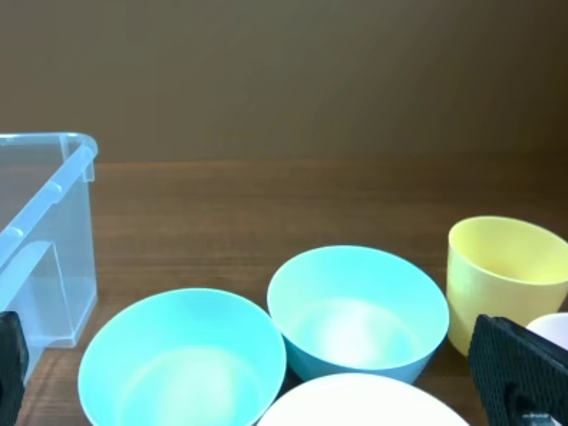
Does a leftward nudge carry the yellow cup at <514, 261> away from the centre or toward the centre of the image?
toward the centre
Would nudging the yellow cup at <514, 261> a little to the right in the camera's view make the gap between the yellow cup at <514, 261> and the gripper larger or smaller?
larger
